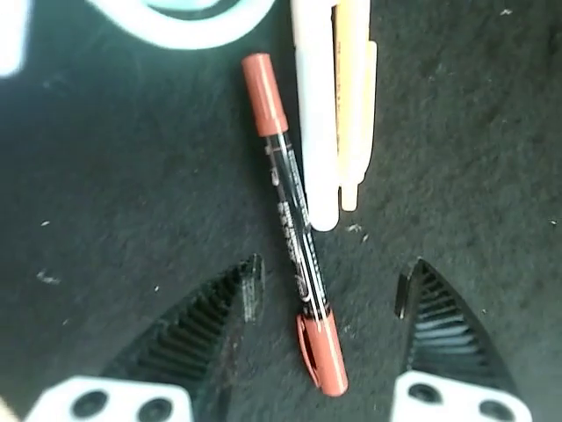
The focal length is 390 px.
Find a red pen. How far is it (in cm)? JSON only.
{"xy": [295, 233], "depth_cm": 15.6}
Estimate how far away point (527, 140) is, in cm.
18.1
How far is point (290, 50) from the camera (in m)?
0.148
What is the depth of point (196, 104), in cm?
14.5
